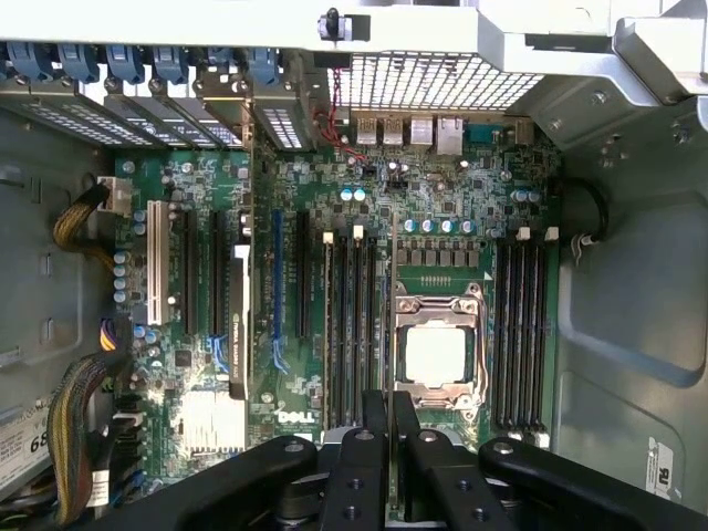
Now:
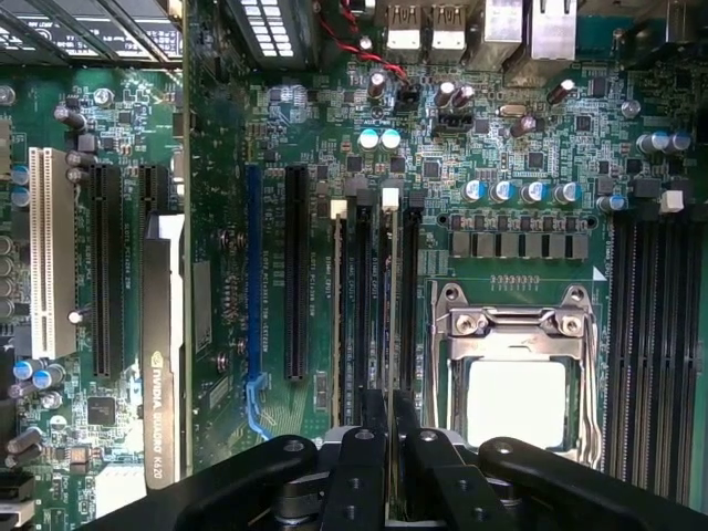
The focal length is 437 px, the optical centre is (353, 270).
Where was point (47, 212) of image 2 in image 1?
[157, 239]
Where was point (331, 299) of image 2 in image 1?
[323, 290]
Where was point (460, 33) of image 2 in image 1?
[400, 135]
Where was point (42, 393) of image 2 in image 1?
[148, 346]
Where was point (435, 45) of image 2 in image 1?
[385, 142]
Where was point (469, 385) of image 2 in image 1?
[406, 342]
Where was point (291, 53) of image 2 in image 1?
[300, 145]
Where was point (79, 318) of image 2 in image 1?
[173, 301]
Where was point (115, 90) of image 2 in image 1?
[194, 163]
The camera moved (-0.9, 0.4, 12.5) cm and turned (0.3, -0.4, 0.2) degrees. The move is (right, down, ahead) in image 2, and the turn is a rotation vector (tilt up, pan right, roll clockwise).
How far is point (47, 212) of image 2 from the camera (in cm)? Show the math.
In image 1: (157, 239)
Lens distortion: small
Corrected for the turn = (157, 239) rotated by (-0.3, 0.4, -0.2) degrees = (161, 242)
Disparity in x = 161 − 47 = 114 px
Pixels from centre = 161 − 353 = -192 px
Depth = (focal length × move right − pixels from centre × move ahead) ÷ disparity = (437 × (-0.9) − (-192) × 12.5) ÷ 114 = (-393.3 − (-2400)) ÷ 114 = 2006.7 ÷ 114 = 17.6 cm
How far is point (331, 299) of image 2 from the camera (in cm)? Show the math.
In image 1: (323, 290)
Lens distortion: small
Corrected for the turn = (323, 290) rotated by (-0.3, 0.4, -0.2) degrees = (326, 292)
Disparity in y = 292 − 299 = -7 px, too small to triangulate
Depth ≈ 19.1 cm
